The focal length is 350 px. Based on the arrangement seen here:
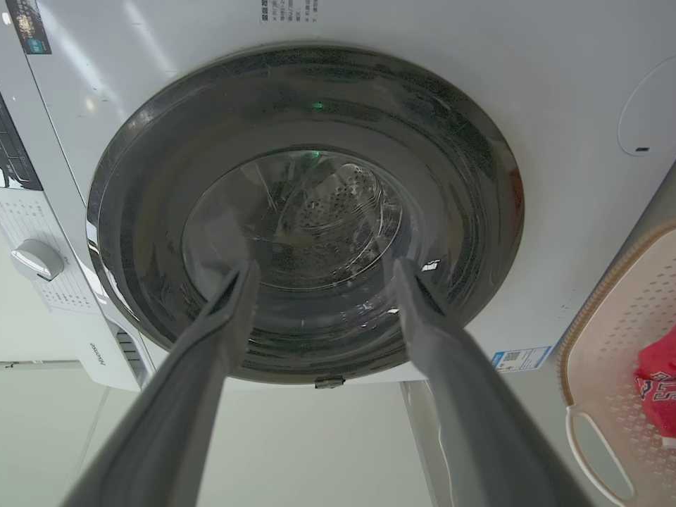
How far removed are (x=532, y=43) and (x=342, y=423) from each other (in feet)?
4.665

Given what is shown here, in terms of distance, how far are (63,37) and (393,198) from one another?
1.202ft

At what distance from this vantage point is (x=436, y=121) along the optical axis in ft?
1.043

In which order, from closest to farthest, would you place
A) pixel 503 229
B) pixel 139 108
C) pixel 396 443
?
pixel 139 108
pixel 503 229
pixel 396 443

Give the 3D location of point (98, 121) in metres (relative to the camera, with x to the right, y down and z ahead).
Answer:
(-0.234, -0.129, 0.324)

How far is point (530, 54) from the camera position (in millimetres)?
336

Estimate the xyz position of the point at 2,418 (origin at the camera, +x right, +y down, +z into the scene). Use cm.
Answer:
(-132.9, 65.8, 126.9)

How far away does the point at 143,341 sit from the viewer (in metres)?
0.512

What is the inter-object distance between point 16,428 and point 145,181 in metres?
1.594

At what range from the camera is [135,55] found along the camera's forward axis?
290 millimetres

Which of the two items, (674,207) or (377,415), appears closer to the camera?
(674,207)

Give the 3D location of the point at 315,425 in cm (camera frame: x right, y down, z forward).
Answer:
(-9.4, 69.2, 140.2)

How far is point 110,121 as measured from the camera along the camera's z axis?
1.059 feet

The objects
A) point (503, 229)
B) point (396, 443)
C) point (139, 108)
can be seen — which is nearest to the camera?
point (139, 108)

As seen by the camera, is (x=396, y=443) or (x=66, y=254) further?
(x=396, y=443)

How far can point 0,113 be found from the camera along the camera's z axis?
1.087ft

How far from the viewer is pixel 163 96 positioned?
290 millimetres

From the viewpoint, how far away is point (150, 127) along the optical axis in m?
0.293

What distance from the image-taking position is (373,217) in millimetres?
474

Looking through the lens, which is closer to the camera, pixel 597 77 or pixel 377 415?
pixel 597 77

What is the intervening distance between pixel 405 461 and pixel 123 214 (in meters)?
1.443

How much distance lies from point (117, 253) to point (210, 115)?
19.4 centimetres

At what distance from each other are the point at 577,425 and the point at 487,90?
0.434m
